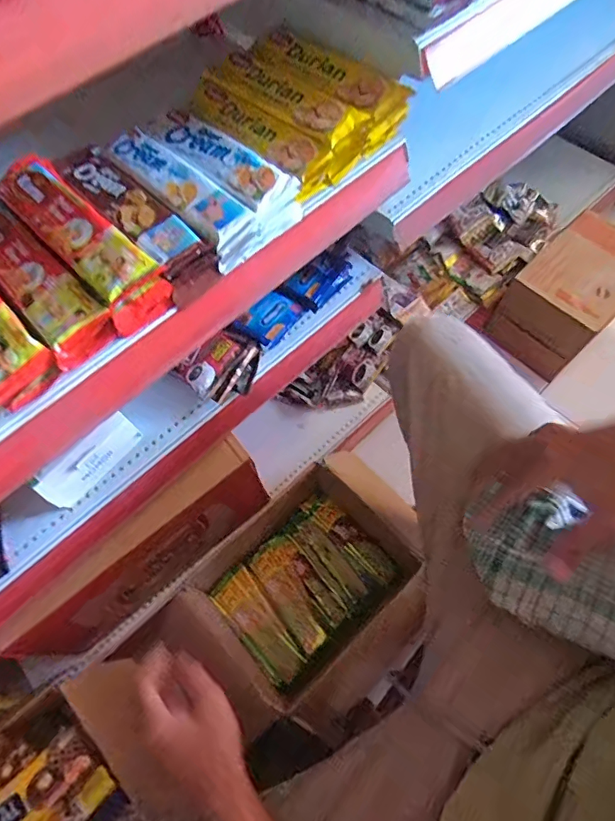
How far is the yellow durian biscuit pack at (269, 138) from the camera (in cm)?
48.9
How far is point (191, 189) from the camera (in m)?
0.443
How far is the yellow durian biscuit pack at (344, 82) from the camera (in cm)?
50.7
